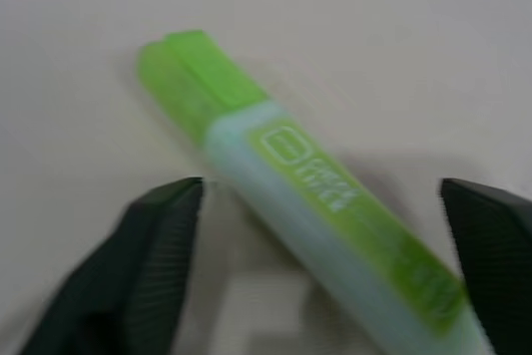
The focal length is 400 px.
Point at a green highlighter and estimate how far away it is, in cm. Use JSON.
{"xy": [377, 269], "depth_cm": 8.6}
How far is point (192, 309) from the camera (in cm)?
9.1
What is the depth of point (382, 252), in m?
0.088
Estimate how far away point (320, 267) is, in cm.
8.9
